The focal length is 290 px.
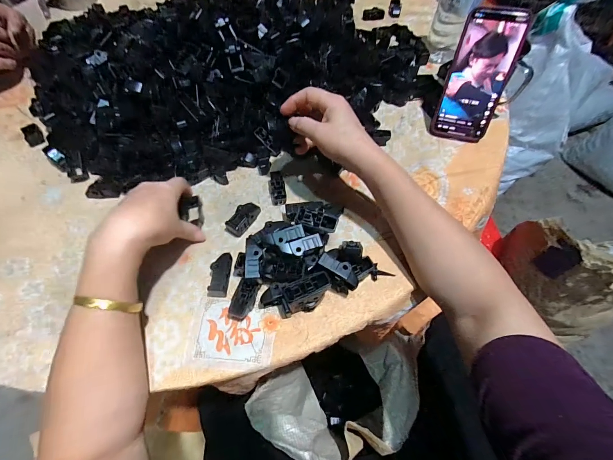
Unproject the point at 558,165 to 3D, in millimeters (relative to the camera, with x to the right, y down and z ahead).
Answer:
(892, -225, 1072)

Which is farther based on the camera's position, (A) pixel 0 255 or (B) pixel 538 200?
(B) pixel 538 200

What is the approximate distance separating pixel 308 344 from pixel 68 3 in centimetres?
94.8

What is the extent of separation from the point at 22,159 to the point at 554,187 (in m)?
1.49

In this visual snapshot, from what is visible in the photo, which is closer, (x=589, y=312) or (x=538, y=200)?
(x=589, y=312)

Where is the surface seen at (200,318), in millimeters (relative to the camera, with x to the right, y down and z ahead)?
(-120, 100, 322)

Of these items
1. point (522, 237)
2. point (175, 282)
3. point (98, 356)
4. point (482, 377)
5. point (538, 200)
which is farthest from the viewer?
point (538, 200)

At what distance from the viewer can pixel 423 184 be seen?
16.41 inches

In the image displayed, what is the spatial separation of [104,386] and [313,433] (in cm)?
34.2

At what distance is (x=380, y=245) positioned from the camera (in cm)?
36.8

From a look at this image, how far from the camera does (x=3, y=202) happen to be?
1.346 feet

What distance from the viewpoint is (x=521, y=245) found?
619 mm

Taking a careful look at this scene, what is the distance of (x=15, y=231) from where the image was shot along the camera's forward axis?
0.38 meters

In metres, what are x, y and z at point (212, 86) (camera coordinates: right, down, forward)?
(-0.134, -0.203, 0.420)

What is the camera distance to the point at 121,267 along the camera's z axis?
0.827 feet

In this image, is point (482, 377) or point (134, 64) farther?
point (134, 64)

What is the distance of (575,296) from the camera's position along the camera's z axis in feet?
1.95

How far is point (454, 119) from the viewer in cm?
43.9

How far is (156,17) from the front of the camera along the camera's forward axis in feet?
1.51

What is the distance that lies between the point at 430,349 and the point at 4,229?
65.6cm

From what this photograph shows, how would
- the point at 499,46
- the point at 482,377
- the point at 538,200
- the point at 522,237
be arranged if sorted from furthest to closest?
the point at 538,200 > the point at 522,237 > the point at 499,46 > the point at 482,377

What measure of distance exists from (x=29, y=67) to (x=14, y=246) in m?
0.43

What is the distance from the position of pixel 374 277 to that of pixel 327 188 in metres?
0.15
